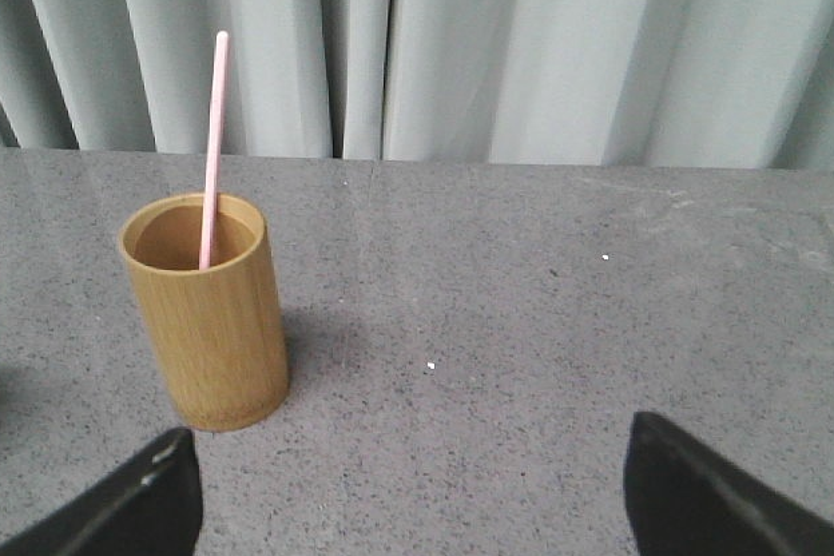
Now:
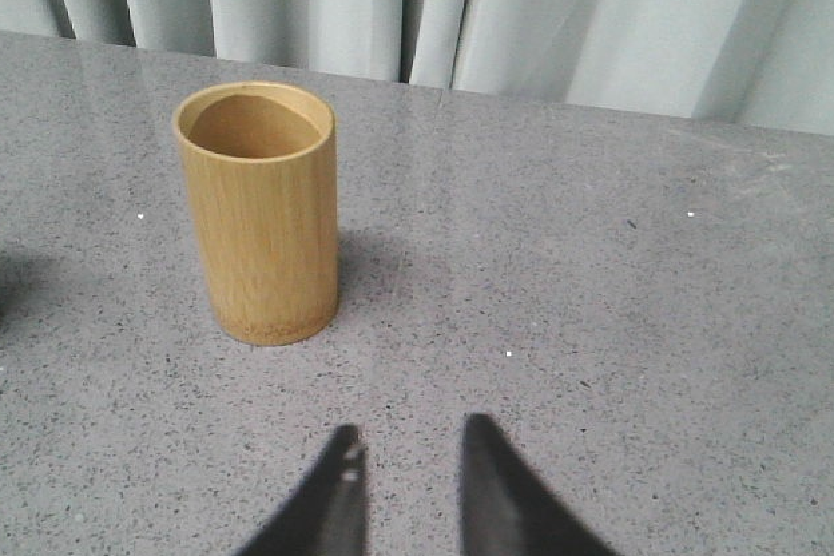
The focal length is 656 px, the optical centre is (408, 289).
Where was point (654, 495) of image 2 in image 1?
[589, 527]
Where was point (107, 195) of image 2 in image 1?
[64, 301]
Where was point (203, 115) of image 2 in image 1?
[146, 231]
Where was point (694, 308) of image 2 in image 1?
[614, 346]
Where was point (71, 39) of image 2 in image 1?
[15, 148]
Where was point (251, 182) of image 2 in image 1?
[197, 292]
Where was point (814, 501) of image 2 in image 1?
hidden
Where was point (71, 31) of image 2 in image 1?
[14, 140]
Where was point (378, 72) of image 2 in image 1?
[313, 150]
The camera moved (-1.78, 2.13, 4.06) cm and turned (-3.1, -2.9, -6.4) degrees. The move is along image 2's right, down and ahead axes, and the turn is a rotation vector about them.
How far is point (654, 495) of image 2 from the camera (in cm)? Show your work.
Same point in image 1: (589, 527)
Lens distortion: small
Corrected for the turn = (589, 527) rotated by (3.1, 2.9, 6.4) degrees = (596, 511)
Shift in x = 596 − 654 = -58 px
Pixels from centre = 596 − 408 = 188 px
Depth = (focal length × move right − pixels from centre × move ahead) ÷ shift = (656 × (-1.78) − 188 × 4.06) ÷ (-58) = (-1167.68 − 763.28) ÷ (-58) = -1930.96 ÷ (-58) = 33.3 cm
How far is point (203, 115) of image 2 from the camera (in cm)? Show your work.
Same point in image 1: (146, 231)
Lens distortion: small
Corrected for the turn = (146, 231) rotated by (3.1, 2.9, 6.4) degrees = (192, 170)
Shift in y = 170 − 115 = 55 px
Pixels from centre = 170 − 289 = -119 px
Depth = (focal length × move down − pixels from centre × move ahead) ÷ shift = (656 × 2.13 − (-119) × 4.06) ÷ 55 = (1397.28 − (-483.14)) ÷ 55 = 1880.42 ÷ 55 = 34.2 cm
